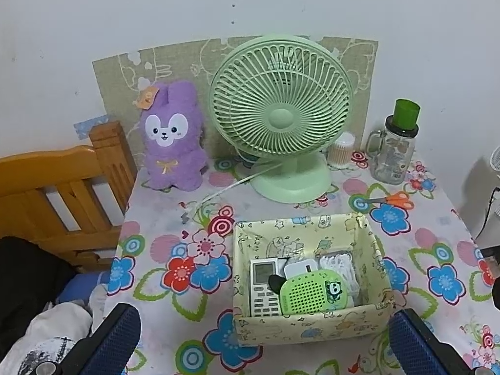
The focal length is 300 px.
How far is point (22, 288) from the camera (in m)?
0.627
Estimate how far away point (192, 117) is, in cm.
54.9
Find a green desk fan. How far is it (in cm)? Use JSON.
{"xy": [280, 98], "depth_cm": 38.3}
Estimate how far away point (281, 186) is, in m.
0.596
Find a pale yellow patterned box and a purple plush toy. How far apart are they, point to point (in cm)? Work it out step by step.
Pale yellow patterned box: pixel (328, 233), depth ≈ 44.5 cm
Purple plush toy: pixel (171, 125), depth ≈ 54.1 cm
Offset in the image plane ≈ 34.2 cm
Depth offset = 54.1 - 44.5 = 9.6 cm
Straight-line distance = √(offset in the image plane² + depth offset²) = √(34.2² + 9.6²) = 35.5 cm
